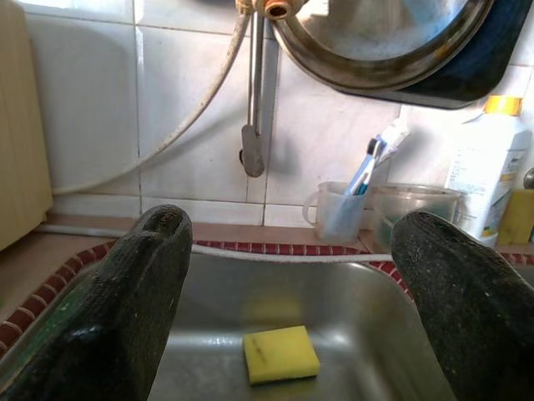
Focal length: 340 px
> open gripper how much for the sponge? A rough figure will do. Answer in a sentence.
The sponge measures 4 inches across.
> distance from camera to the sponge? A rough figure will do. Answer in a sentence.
The picture puts the sponge at a depth of 18 inches.
